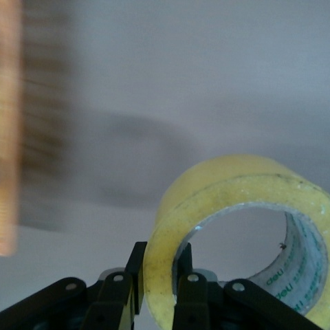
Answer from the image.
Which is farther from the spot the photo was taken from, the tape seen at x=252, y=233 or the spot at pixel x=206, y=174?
The tape seen at x=252, y=233.
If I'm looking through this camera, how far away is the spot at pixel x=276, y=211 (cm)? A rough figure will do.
35 cm.
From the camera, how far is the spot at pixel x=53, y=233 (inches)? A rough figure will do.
14 in.
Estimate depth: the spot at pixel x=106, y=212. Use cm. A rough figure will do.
35 cm.
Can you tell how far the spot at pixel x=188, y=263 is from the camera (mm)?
134 mm.
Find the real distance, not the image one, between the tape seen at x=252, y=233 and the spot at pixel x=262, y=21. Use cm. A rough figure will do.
26 cm.
